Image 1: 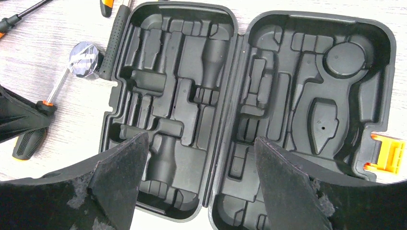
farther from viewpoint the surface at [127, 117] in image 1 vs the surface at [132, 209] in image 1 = surface at [127, 117] in image 1
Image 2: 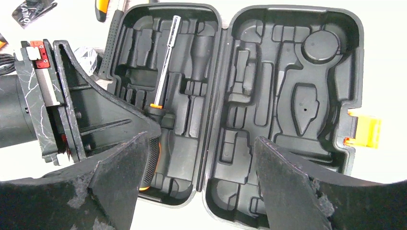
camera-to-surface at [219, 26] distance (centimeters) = 25.0
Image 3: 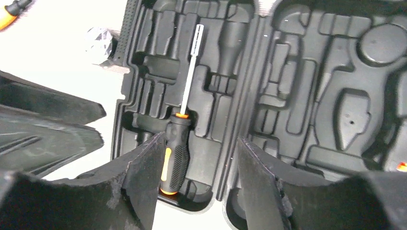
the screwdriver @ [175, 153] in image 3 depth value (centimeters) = 23.4
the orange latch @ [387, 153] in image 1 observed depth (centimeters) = 21.7
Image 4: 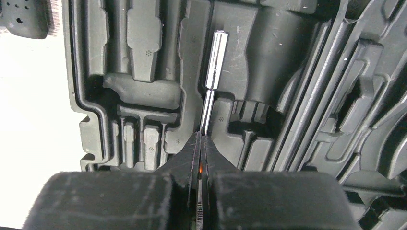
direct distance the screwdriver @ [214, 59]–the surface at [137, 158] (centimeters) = 9.9
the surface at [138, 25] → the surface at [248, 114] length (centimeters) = 9.7
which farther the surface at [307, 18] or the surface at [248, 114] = surface at [248, 114]
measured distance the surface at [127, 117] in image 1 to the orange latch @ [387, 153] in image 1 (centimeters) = 29.9
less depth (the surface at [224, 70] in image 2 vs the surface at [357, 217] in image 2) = surface at [357, 217] in image 2
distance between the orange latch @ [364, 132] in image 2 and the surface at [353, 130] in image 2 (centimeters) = 3.5
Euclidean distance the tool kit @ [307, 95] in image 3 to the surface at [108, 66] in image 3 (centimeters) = 26.5
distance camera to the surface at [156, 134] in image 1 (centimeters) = 26.3
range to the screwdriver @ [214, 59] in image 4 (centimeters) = 12.2
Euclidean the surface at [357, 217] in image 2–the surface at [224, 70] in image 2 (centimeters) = 20.8
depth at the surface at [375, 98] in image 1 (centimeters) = 19.7
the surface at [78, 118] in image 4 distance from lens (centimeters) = 17.2
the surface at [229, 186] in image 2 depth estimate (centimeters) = 25.8
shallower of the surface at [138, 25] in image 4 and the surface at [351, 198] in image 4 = surface at [138, 25] in image 4
